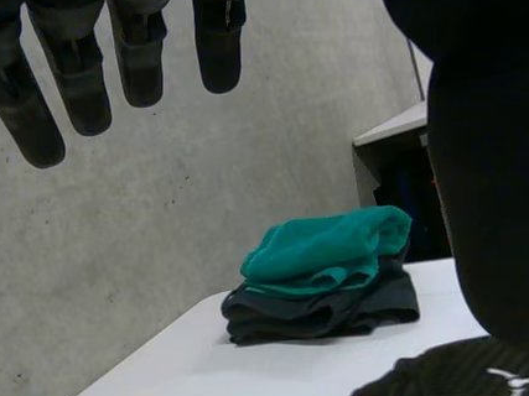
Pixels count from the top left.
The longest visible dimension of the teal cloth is 22.8 centimetres.
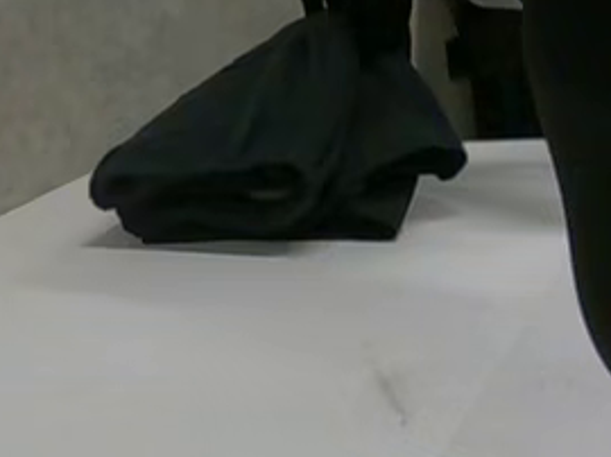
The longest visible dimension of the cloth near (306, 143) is 20.6 centimetres.
